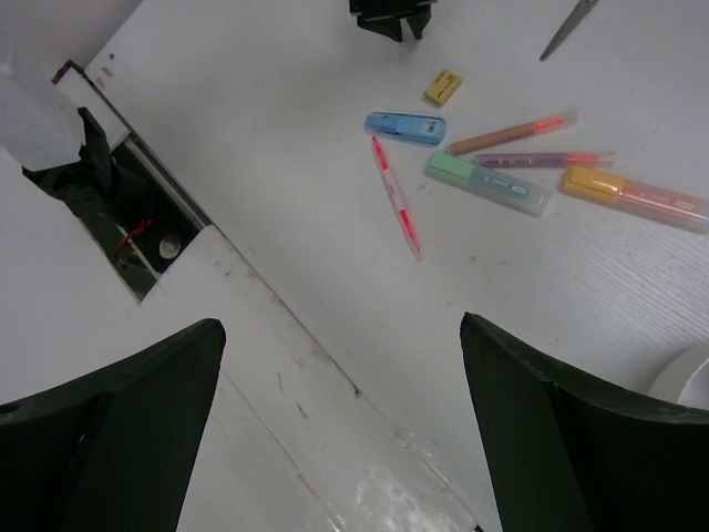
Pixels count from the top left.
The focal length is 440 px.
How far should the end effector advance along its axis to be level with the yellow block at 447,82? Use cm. 34.0
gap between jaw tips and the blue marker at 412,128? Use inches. 13.1
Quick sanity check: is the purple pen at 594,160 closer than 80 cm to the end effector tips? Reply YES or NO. YES
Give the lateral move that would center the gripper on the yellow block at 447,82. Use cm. right: 9.7
